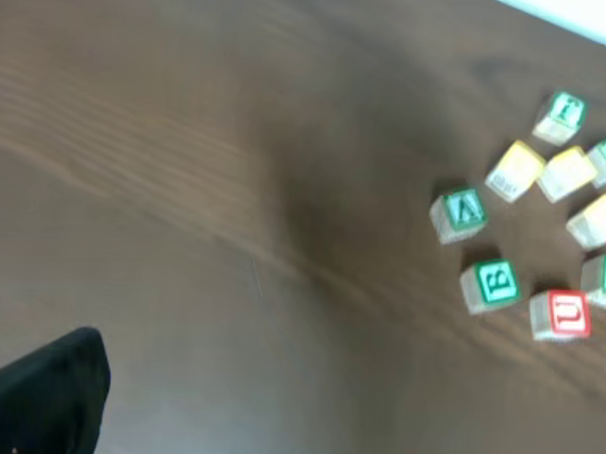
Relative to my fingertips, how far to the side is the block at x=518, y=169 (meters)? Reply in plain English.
To line the gripper up with the block at x=518, y=169, it needs to move 0.131 meters right.

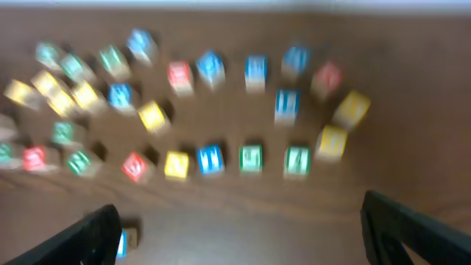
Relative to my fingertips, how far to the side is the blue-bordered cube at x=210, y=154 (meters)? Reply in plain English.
To line the gripper up with the blue-bordered cube at x=210, y=154, it needs to move 0.033 meters left.

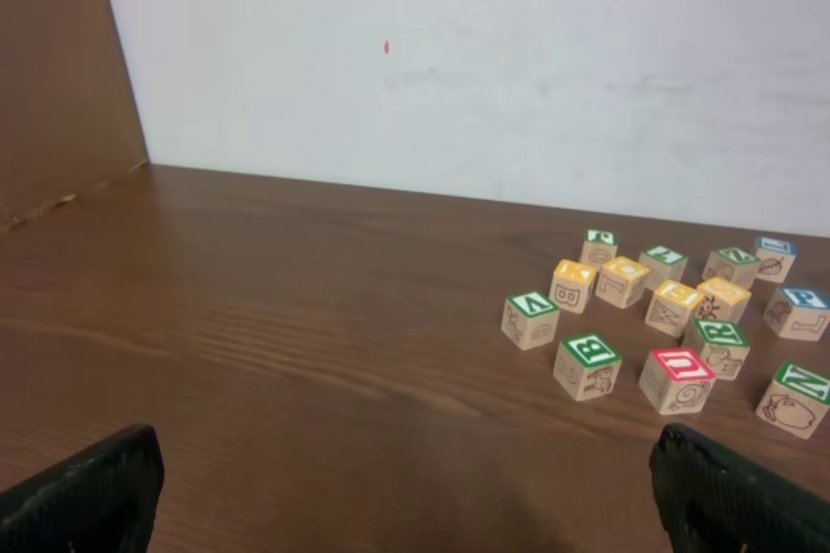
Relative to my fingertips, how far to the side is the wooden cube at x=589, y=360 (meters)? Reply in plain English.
To line the gripper up with the wooden cube at x=589, y=360, it needs to move 0.120 meters right.

